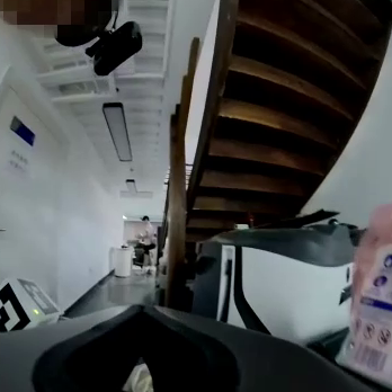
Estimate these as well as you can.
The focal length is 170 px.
> Estimate depth: the point at 140,158. Use a full sentence.
The image puts the point at 140,158 at a depth of 3.28 m.
> How far does the camera sit from the point at 63,162? Tell me briefly.
The camera depth at the point at 63,162 is 1.53 m.
> Kindly provide the distance between the point at 197,94 and the point at 130,153. Use a full sentence.
The Euclidean distance from the point at 197,94 to the point at 130,153 measures 1.43 m.
